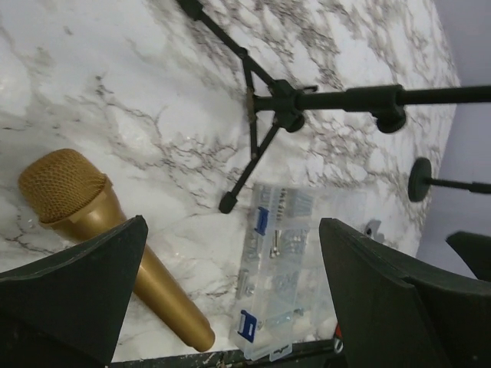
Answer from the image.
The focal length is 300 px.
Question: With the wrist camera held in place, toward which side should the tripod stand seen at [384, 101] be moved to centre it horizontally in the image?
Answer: left

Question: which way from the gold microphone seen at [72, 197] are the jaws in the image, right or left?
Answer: right

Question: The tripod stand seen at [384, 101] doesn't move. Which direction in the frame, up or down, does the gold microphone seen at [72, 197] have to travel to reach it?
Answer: up

